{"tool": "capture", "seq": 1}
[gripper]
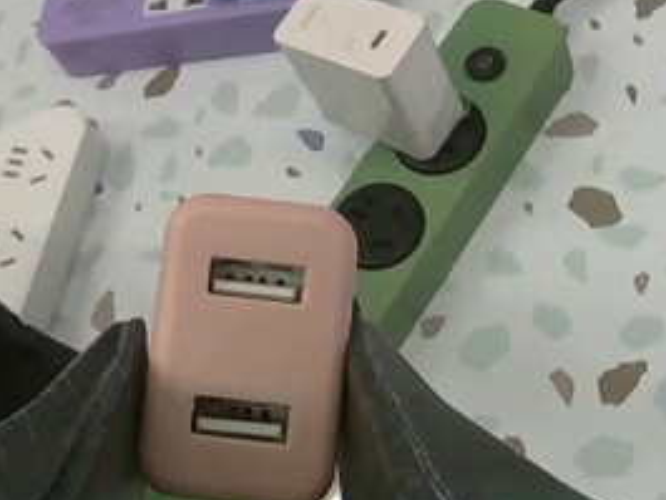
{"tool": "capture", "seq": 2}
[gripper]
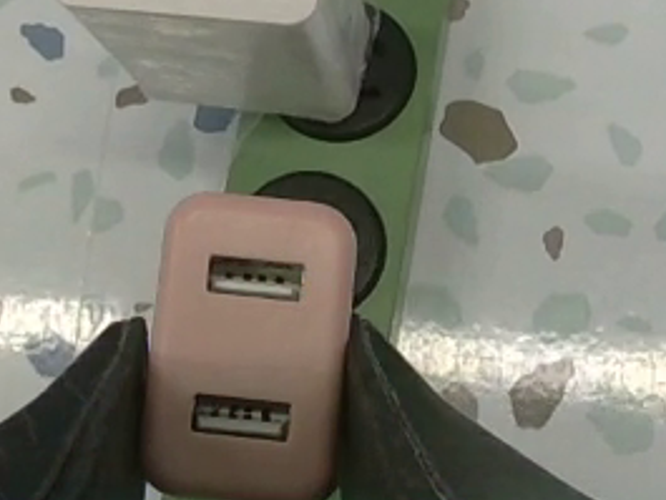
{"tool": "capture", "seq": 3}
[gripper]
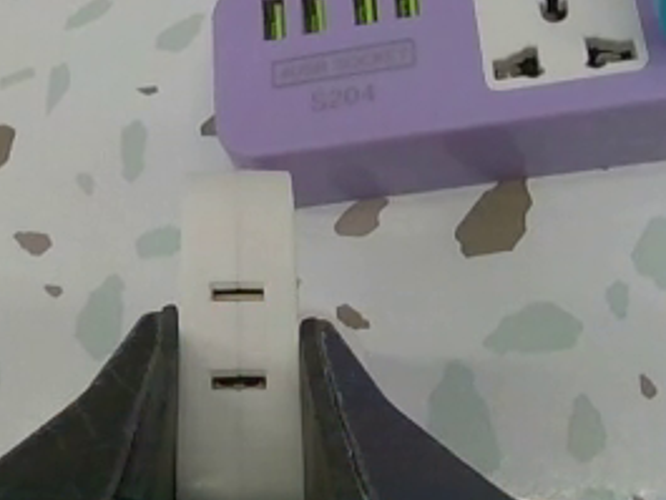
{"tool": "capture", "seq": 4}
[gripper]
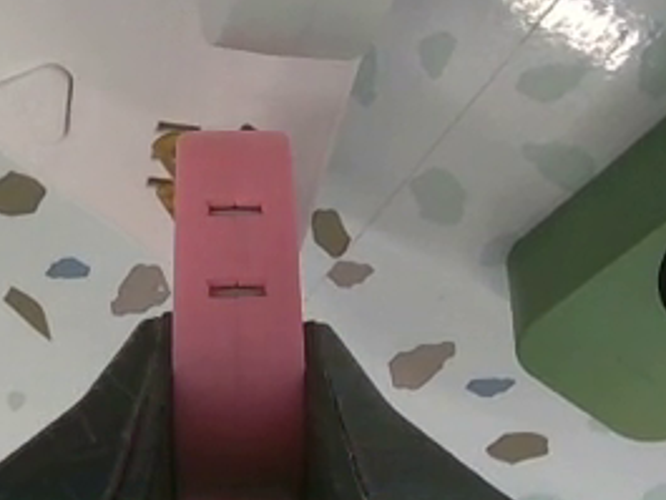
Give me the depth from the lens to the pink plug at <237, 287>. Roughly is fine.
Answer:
125 mm
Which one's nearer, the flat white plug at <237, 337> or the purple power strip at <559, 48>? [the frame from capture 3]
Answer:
the flat white plug
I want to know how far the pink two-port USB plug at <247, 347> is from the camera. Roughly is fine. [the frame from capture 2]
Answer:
125 mm
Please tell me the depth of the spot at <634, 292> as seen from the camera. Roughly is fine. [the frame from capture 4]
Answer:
195 mm
